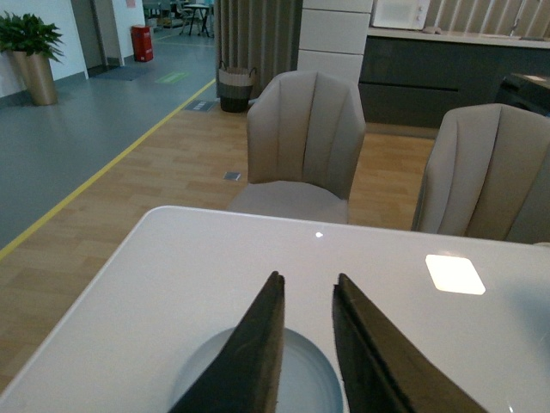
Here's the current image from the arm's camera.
how far apart the plate at x=296, y=375 and the surface at x=540, y=152
Measure in inches. Format: JSON
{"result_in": 38.3}
please estimate depth for the surface at x=43, y=398
Measure in inches. Format: JSON
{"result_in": 16.3}
Determine whether the surface at x=540, y=152 is positioned at a distance of less than 86 in from the camera. Format: JSON
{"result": true}
What's the z-distance of the surface at x=296, y=364 from the camera? Measure in inches. Format: JSON
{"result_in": 17.4}
Guess how far the plate at x=296, y=375 is from the lens. Measure in inches. Format: JSON
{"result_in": 16.9}
Depth of the surface at x=91, y=342 from the viewer? Measure in inches. Format: JSON
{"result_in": 19.0}
